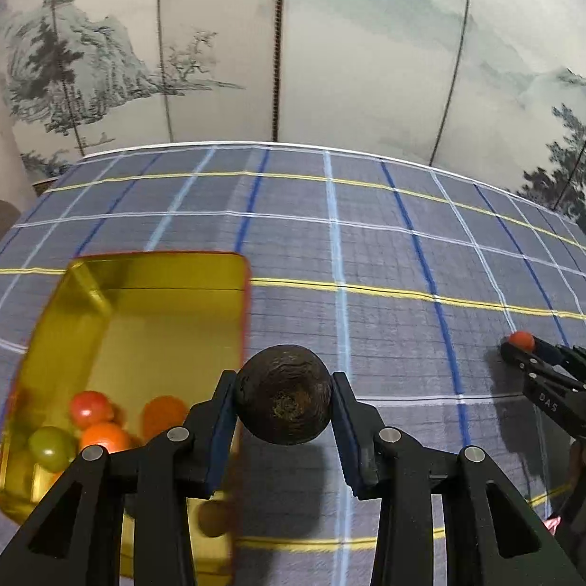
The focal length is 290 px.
the dark brown fruit located at 282,389 to the red tomato located at 90,407 dist (millimeters) = 160
width of the dark brown fruit located at 282,389 in scene (millimeters) = 35
lens-to-red tomato located at 90,407 distance (millimeters) = 165
